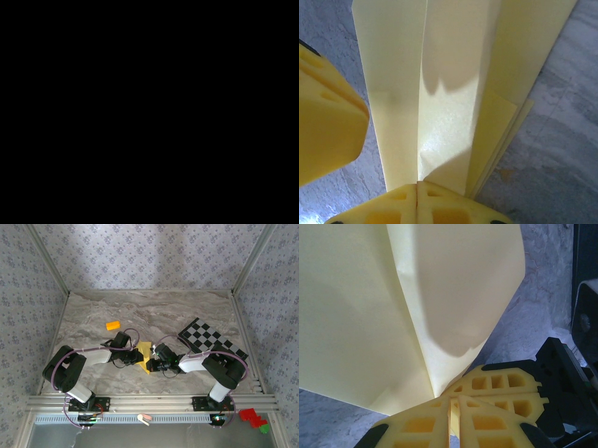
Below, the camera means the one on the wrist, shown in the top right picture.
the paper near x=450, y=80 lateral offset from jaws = Right by 1.2 centimetres
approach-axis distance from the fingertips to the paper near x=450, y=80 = 1.1 centimetres
